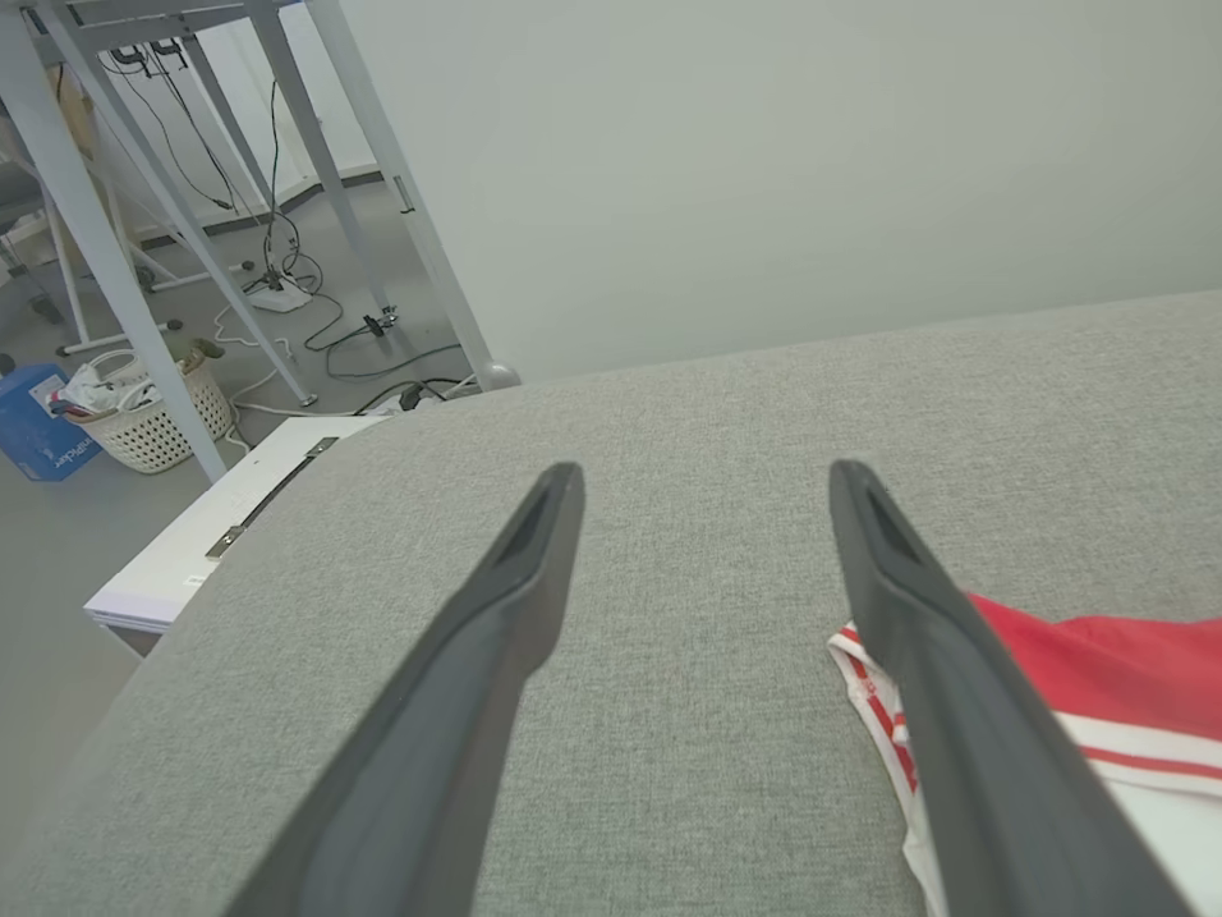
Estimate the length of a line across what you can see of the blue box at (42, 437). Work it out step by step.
True size ≈ 22.5 cm
Opposite edges: (5, 377), (67, 476)
Size in the image = √((67 - 5)² + (476 - 377)²) = 117 px
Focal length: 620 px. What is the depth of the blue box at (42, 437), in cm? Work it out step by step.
Depth = focal length × true size / size in the image = 620 × 22.5 / 117 = 119.2 cm
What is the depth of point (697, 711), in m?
0.216
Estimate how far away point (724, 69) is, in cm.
50.2
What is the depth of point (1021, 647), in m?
0.189
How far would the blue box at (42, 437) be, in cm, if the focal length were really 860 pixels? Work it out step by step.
Depth = focal length × true size / size in the image = 860 × 22.5 / 117 = 165.4 cm
